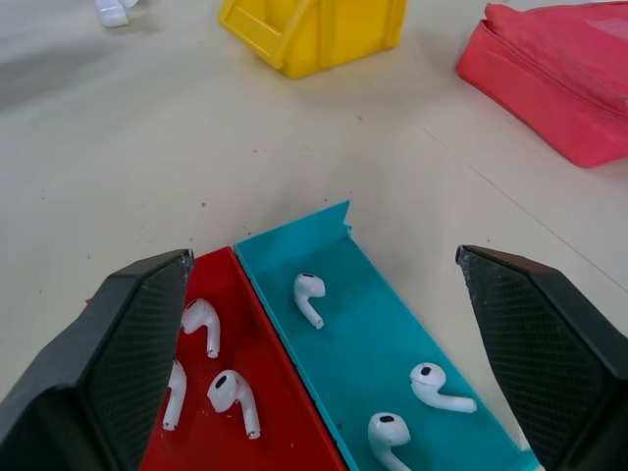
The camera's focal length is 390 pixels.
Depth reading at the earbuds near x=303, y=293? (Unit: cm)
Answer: 20.6 centimeters.
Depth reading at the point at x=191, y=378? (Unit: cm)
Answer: 18.6 centimeters.
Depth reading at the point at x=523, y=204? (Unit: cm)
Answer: 28.2 centimeters.
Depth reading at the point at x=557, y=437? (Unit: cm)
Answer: 6.6 centimeters.
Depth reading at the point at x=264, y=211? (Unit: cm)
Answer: 26.6 centimeters.
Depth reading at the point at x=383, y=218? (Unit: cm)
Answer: 26.9 centimeters.
